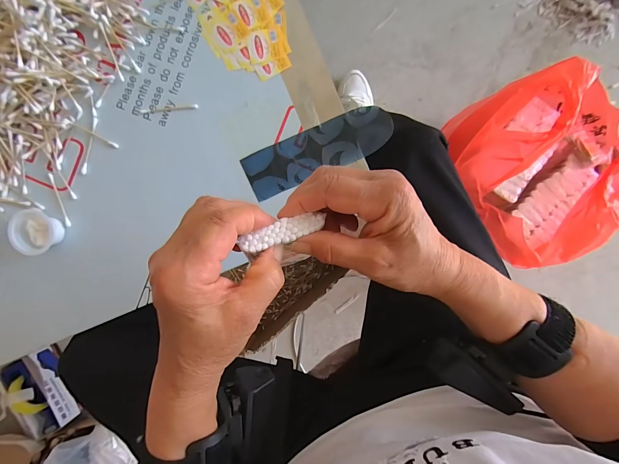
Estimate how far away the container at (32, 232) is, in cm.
37.3
